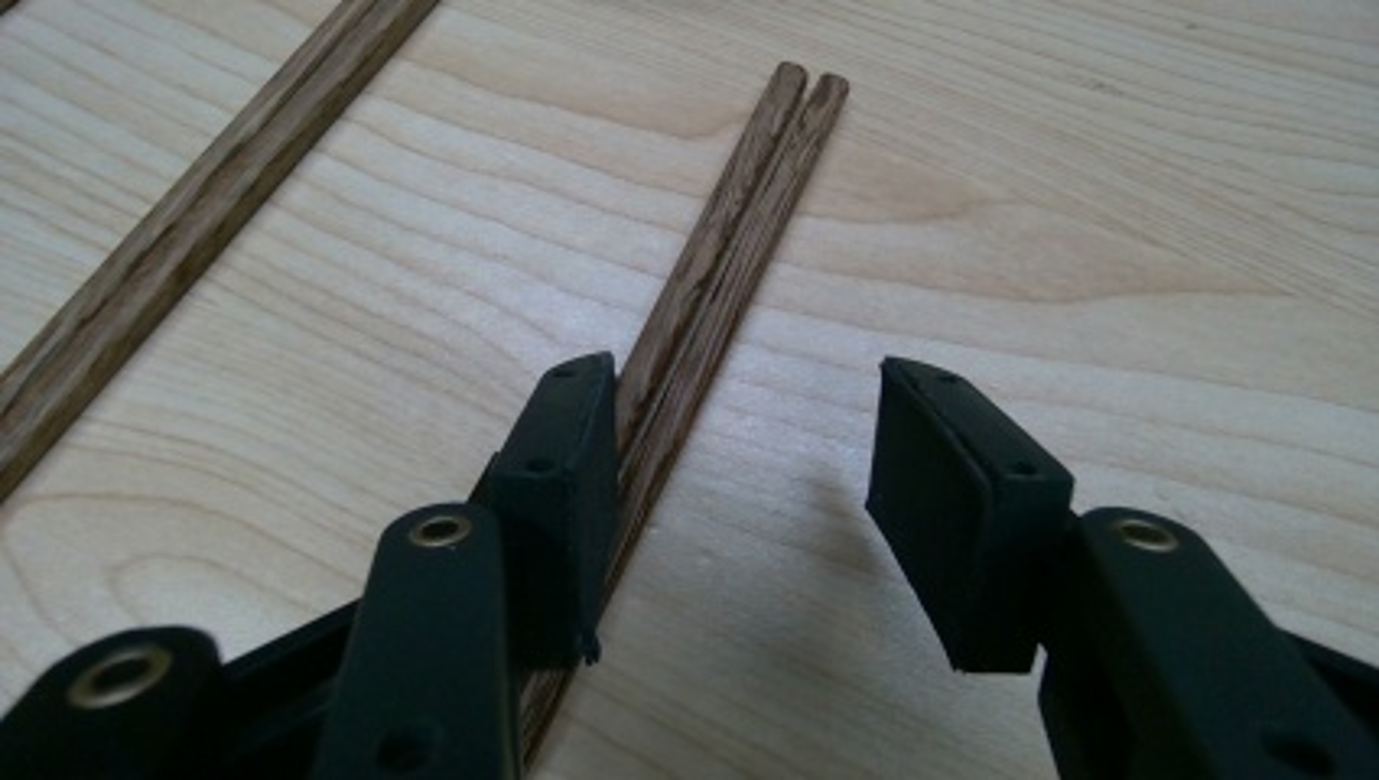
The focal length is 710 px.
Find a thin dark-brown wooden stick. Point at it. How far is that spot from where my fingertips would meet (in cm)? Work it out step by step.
Where the fingertips would meet: pixel (744, 430), depth ≈ 11.2 cm
Thin dark-brown wooden stick: pixel (92, 333), depth ≈ 12.0 cm
Ahead = object depth − fingertip depth = 12.0 − 11.2 = 0.8 cm
Right of the fingertips ≈ -11.1 cm
Down from the fingertips ≈ -1.6 cm
Total distance = √(ahead² + right² + down²) = √(0.8² + (-11.1)² + (-1.6)²) = 11.2 cm
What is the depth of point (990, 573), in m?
0.07
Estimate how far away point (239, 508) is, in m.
0.11
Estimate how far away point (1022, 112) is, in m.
0.15
